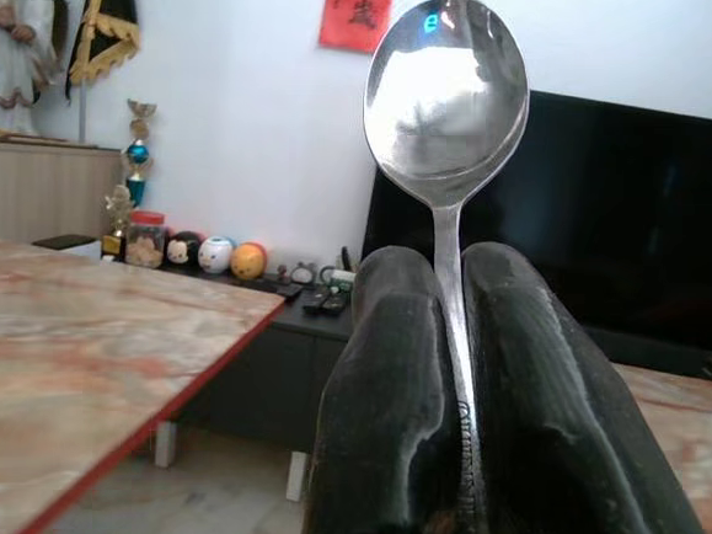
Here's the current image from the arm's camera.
Tell me whether point <98, 358> is closer to the camera than the shiny metal spoon near <445, 90>.
[A] Yes
[B] No
Answer: B
What depth would a depth sensor at the camera report for point <202, 318>?
[A] 60 inches
[B] 28 inches
Answer: B
What's the range from the camera to point <373, 103>?
[A] 3 inches
[B] 5 inches
Answer: B
How far do you reckon point <98, 358> is from the shiny metal spoon near <445, 90>?
[A] 20 inches
[B] 8 inches
[C] 33 inches
[D] 13 inches
Answer: A
